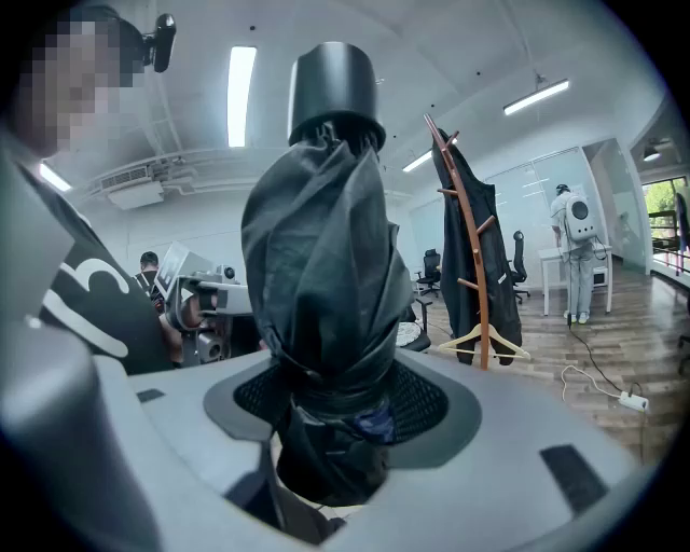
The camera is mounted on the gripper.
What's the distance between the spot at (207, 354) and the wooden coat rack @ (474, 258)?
The distance is about 0.77 meters.
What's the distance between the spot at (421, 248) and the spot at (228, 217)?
The distance is about 4.70 meters.
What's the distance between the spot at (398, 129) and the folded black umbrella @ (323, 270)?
The distance is about 4.41 meters.
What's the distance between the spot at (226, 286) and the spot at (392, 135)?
The distance is about 4.47 meters.
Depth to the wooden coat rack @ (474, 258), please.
Around 0.52 meters.
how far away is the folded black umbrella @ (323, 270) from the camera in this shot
0.07 meters.
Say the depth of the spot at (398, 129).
Its depth is about 2.86 meters.
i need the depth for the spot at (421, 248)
It's about 4.37 meters away.
